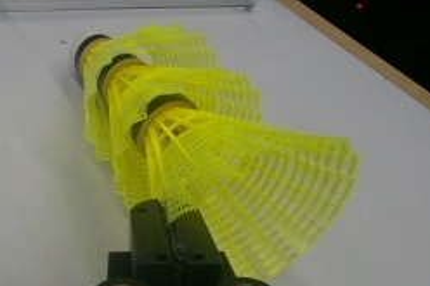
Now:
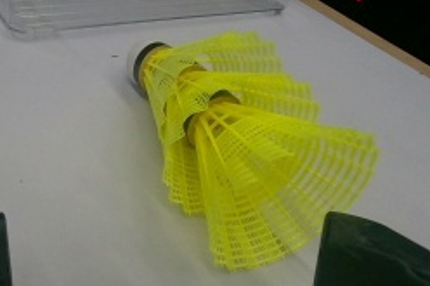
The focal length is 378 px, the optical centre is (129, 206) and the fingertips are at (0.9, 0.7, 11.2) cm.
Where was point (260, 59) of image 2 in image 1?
[195, 51]
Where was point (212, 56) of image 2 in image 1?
[150, 48]
